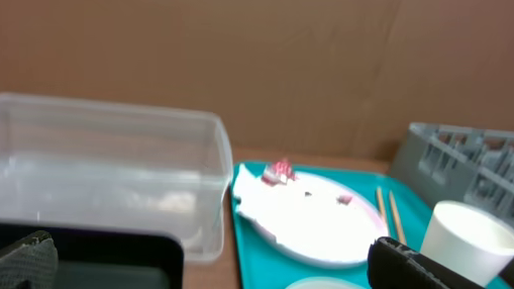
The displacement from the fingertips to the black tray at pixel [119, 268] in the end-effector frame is 9.6cm left, 19.9cm down and 17.0cm forward.
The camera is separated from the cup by 31.5cm.
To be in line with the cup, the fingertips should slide 25.1cm right.
